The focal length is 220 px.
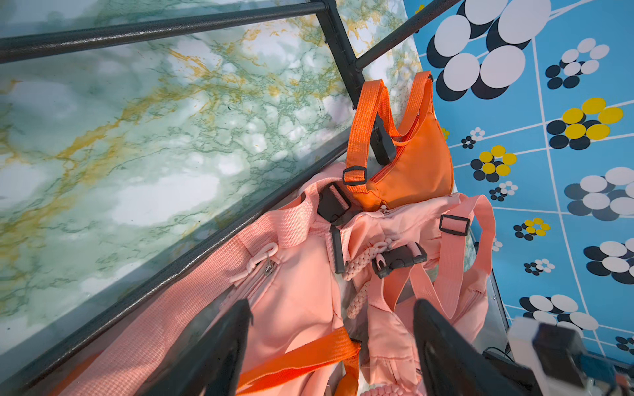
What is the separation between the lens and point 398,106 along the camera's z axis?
1.525 feet

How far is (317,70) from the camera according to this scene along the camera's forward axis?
0.338 m

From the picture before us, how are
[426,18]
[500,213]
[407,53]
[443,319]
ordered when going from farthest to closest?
[500,213], [407,53], [426,18], [443,319]

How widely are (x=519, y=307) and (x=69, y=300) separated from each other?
0.949 meters

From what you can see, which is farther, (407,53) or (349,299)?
(407,53)

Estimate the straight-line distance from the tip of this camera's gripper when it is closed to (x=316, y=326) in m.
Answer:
0.173

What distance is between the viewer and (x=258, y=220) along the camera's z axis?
0.809ft

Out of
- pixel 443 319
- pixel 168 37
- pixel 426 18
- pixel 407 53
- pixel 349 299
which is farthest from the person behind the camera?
pixel 407 53

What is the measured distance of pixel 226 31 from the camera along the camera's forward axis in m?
0.257

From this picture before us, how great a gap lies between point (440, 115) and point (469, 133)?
0.283ft

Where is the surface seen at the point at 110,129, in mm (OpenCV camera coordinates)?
(-185, -45, 189)

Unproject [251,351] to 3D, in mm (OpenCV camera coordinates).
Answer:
(-72, 146, 209)

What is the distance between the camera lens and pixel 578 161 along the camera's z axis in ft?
1.505

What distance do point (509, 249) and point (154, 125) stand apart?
2.682ft

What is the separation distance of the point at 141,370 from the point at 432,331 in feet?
0.728

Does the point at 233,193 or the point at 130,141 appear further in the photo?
the point at 233,193

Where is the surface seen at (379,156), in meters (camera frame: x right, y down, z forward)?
(0.093, -0.049, 0.397)

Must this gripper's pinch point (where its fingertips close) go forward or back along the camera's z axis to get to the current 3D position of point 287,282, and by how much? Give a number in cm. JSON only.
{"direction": "forward", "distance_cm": 13.6}

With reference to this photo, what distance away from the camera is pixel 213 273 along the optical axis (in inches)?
8.83

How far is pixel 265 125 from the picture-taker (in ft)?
0.914

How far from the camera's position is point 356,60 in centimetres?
35.3

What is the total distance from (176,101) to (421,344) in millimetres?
267

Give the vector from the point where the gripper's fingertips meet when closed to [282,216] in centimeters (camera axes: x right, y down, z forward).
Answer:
(-4.7, -2.1, 13.7)

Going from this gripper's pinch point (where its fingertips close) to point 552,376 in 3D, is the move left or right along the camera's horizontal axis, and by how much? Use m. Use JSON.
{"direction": "right", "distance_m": 0.194}

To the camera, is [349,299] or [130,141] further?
[349,299]

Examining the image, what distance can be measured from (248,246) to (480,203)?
1.360 feet

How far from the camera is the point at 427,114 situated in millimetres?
457
